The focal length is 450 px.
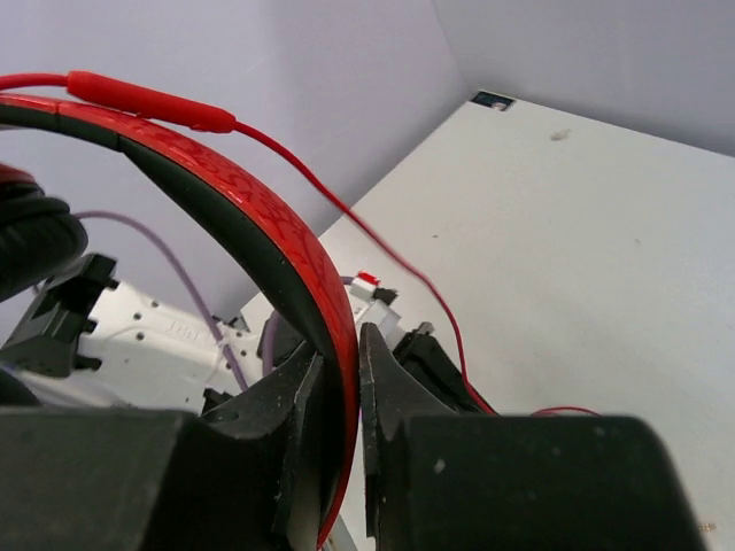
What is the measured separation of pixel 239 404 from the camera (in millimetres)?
81

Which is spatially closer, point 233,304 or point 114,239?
point 114,239

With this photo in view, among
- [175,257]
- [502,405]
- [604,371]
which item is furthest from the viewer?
[175,257]

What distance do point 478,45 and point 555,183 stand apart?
0.335m

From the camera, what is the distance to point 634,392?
0.492 m

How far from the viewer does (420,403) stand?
0.275ft

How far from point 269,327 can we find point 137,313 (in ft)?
0.415

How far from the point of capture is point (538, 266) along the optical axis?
2.116ft

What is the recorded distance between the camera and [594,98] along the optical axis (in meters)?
0.719

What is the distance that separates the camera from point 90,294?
16.39 inches

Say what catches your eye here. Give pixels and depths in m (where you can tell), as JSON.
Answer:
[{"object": "cord", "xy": [353, 217]}, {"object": "black-and-red headband", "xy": [264, 218], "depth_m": 0.103}]

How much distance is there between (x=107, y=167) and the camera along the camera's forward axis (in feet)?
2.398

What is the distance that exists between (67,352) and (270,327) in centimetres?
17.5

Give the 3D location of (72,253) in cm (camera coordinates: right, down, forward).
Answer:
(-9.0, -0.9, 13.6)

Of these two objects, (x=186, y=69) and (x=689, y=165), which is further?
(x=186, y=69)

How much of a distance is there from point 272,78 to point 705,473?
32.14 inches

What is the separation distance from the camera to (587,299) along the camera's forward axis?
58.0 centimetres

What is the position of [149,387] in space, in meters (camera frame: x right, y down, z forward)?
(-0.226, 0.109, 0.462)
